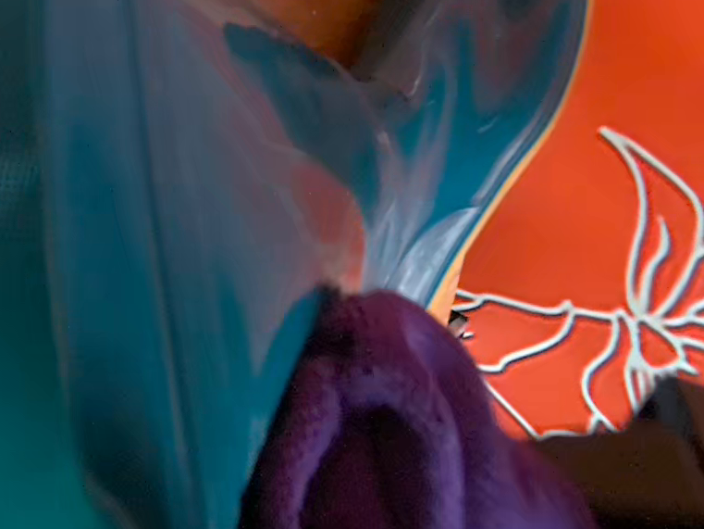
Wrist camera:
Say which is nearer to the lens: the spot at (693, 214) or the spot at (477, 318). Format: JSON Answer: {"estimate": "spot at (693, 214)"}
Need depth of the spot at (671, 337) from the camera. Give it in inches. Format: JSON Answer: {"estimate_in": 25.4}
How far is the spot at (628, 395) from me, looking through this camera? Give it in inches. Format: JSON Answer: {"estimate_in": 26.4}
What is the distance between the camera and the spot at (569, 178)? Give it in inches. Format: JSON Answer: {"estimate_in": 25.2}
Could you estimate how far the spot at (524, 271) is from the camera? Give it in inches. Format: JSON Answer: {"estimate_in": 26.8}
